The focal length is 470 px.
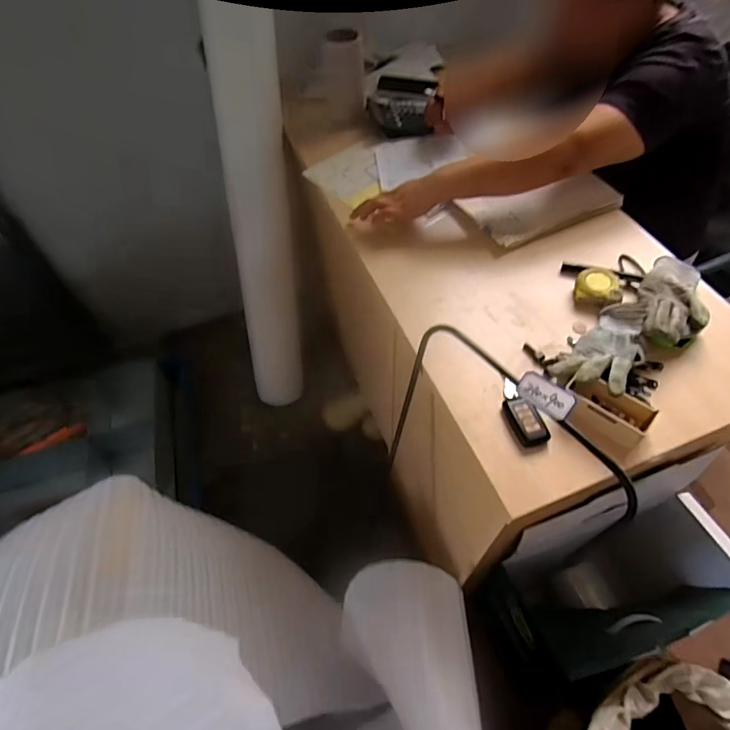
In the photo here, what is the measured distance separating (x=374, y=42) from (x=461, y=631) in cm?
116.5

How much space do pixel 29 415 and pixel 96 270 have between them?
1.740 feet

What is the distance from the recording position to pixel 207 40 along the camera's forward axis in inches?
38.44

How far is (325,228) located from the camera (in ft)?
4.10

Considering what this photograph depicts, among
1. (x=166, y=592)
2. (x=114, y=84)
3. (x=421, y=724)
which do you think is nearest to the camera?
(x=421, y=724)

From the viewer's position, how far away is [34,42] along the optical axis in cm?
118.2

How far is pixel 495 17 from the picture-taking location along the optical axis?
2.980ft

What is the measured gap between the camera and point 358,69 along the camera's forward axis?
1.00 m

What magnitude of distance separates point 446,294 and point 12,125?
1223mm

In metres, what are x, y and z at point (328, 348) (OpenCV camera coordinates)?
(-0.110, -0.051, 1.442)

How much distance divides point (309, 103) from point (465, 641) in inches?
44.65

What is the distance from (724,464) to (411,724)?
125.8cm

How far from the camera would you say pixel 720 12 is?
4.900 ft

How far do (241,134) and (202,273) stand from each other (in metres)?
0.80

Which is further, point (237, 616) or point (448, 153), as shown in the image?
point (448, 153)

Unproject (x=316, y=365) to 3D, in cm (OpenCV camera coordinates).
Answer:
(-15.2, 0.1, 149.5)

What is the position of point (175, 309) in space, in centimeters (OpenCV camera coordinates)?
(-71.1, -20.7, 177.6)

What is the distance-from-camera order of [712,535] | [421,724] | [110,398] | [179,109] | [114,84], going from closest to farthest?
[421,724] → [712,535] → [110,398] → [114,84] → [179,109]

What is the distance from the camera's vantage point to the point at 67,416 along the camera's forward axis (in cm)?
131.1

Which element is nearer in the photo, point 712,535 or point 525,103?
point 712,535

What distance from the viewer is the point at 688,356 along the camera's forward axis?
27.57 inches

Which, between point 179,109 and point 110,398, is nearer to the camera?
point 110,398

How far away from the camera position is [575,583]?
3.664 ft
